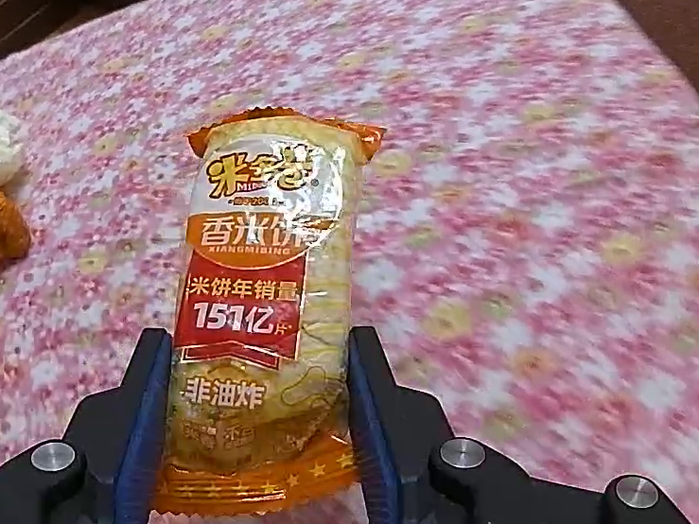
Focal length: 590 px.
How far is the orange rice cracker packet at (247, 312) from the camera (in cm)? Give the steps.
Real size ≈ 3.5 cm
Edges: (176, 306), (351, 322)
Size in pixels = √((351 − 176)² + (322 − 306)²) = 176 px
Depth = focal length × real size / size in pixels = 590 × 3.5 / 176 = 11.7 cm
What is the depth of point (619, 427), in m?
0.125
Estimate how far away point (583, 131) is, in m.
0.191
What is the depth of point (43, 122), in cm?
30.4
